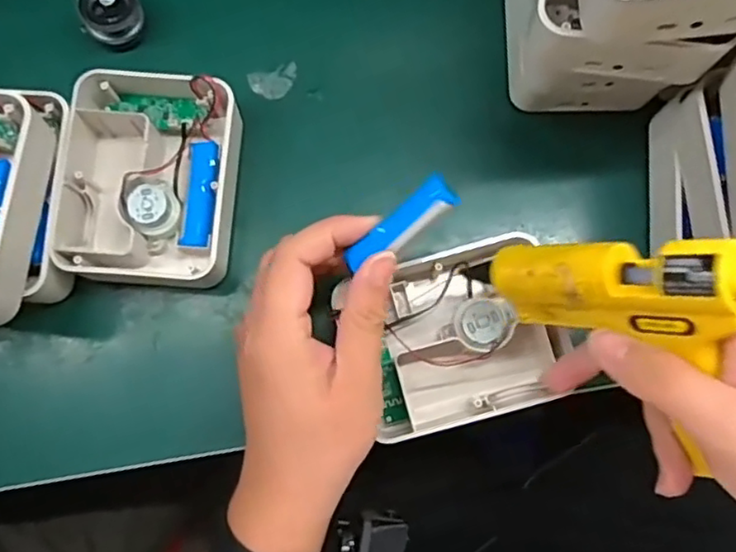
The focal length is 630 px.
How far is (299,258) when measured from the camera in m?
0.304

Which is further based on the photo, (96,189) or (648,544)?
(648,544)

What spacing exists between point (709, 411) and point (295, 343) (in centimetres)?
18.0

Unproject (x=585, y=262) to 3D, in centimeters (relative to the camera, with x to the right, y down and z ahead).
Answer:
(9.8, -0.6, 28.3)

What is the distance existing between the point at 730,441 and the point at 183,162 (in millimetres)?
327

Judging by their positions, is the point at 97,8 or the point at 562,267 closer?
the point at 562,267

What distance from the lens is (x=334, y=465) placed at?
31.6 cm

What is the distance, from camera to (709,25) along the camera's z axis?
27.9 centimetres

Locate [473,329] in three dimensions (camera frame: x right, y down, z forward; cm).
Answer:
(6.2, 3.1, 36.4)

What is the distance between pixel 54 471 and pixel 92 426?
0.112 ft

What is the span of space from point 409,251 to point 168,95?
0.192m

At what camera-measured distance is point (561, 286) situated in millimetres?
290

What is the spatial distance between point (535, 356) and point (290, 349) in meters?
0.168

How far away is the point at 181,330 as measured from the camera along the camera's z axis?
1.325ft

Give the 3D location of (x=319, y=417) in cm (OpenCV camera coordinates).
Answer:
(-2.4, 6.8, 30.2)

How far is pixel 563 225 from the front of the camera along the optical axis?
0.412m

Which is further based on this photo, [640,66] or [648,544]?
[648,544]

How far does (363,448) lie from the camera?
326mm

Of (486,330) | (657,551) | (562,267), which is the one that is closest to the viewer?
(562,267)

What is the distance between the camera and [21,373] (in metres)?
0.409

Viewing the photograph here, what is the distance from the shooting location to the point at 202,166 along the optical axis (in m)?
0.389

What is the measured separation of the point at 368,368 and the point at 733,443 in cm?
16.0

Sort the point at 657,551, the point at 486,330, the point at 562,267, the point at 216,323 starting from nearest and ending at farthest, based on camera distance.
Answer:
the point at 562,267
the point at 486,330
the point at 216,323
the point at 657,551
